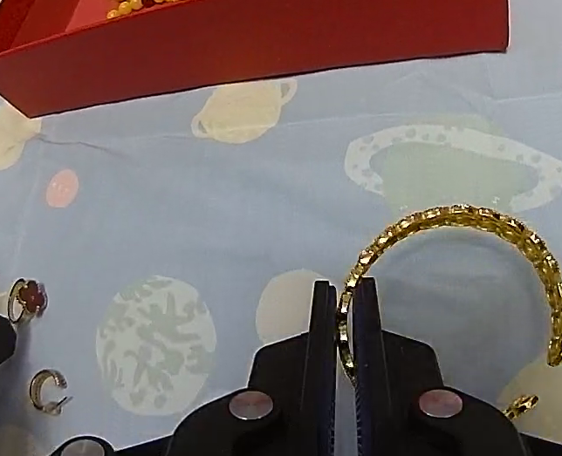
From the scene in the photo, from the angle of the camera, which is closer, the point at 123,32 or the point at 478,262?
the point at 478,262

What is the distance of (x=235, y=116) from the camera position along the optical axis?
21.1cm

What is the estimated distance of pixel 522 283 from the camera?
14.7 centimetres

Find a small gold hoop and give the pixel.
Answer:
(48, 390)

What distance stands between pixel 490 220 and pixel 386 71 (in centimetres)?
8.5

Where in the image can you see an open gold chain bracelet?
(517, 243)

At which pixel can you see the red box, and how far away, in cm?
[256, 51], 19.6 cm

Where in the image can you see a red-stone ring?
(29,299)

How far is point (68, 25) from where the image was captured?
28.6 centimetres

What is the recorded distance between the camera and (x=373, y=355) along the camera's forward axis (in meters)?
0.096

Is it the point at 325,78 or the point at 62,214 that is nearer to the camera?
the point at 325,78

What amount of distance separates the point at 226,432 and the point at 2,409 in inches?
6.73

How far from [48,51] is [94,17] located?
86 mm

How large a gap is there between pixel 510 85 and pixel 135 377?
0.167 metres

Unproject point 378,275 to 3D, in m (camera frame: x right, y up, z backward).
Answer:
(0.030, -0.015, -0.165)

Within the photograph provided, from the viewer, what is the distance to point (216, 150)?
8.16 inches

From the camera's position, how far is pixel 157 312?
18.9 centimetres

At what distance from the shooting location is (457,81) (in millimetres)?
180

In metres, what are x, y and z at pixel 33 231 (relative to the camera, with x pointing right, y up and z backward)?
(-0.113, -0.004, -0.229)

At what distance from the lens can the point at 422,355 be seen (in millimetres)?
96

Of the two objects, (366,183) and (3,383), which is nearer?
(366,183)
